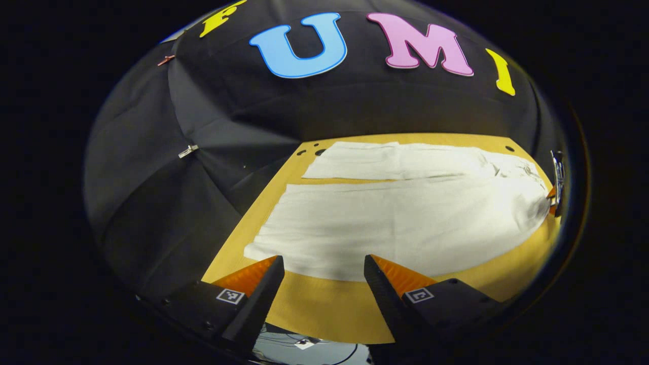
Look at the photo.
farther of the point at <410, 289> and the point at <306, 257> = the point at <306, 257>
far object the point at <262, 132> vs the point at <436, 179> = the point at <262, 132>
camera-to-point at <242, 78> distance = 41.5 cm
distance camera to the point at <274, 191> = 47.8 cm
true distance the point at <410, 289> to the point at <274, 191> = 45.7 cm
range to the point at <314, 222> = 34.3 cm
